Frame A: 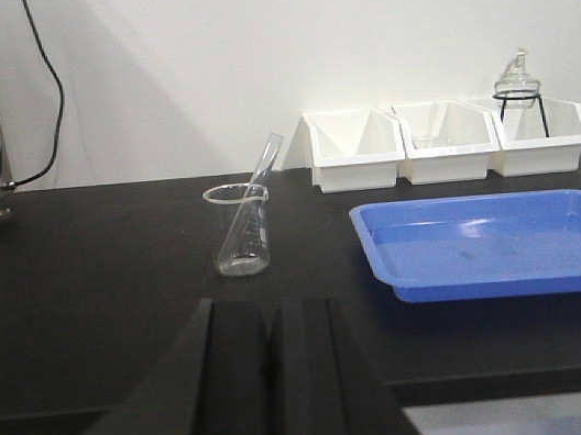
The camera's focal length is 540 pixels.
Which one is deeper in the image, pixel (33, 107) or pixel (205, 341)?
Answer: I think pixel (33, 107).
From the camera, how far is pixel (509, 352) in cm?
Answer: 47.3 centimetres from the camera.
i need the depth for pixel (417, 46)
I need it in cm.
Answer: 108.4 centimetres, roughly.
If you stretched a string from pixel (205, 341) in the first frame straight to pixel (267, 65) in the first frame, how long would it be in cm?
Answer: Straight line: 103.1 centimetres.
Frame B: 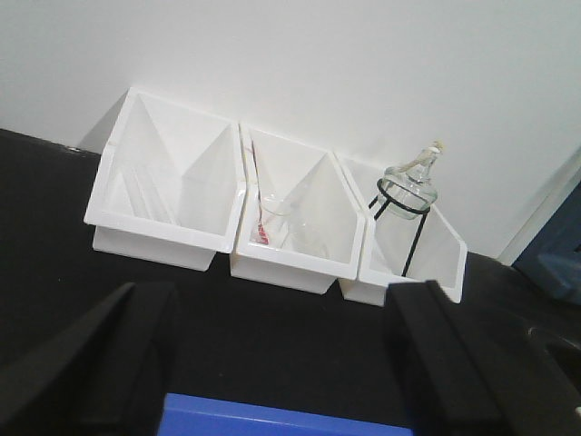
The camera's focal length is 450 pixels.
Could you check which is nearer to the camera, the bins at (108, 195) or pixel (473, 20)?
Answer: The bins at (108, 195) is closer to the camera.
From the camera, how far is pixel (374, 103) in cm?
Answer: Maybe 67.2 centimetres.
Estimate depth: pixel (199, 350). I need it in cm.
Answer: Around 43.4 centimetres.
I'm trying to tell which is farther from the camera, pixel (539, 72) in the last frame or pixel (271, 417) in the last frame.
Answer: Pixel (539, 72) in the last frame is farther.
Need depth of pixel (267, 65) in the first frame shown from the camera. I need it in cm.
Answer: Looks like 107.7 centimetres.
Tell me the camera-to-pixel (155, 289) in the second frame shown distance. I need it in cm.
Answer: That's 10.7 centimetres.
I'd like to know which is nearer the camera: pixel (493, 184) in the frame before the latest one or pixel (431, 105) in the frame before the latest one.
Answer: Closer: pixel (493, 184) in the frame before the latest one
